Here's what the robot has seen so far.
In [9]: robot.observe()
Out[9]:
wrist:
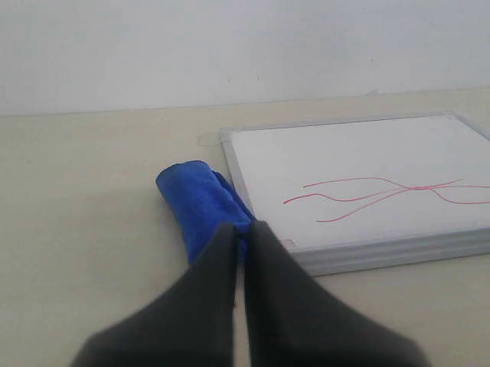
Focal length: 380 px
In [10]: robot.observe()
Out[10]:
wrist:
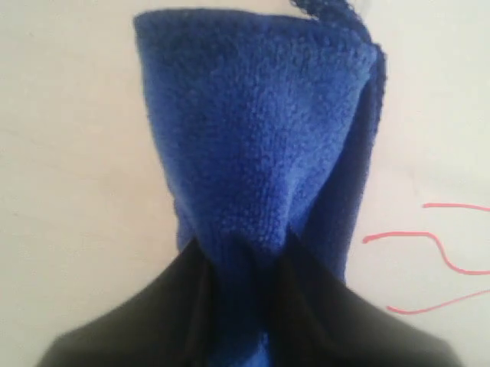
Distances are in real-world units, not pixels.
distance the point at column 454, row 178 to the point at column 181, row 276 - 203 mm.
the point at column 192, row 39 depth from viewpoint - 94 mm.
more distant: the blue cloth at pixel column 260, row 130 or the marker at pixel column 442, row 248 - The marker.
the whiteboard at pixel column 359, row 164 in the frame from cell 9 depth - 511 mm.
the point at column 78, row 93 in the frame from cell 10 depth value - 176 mm.
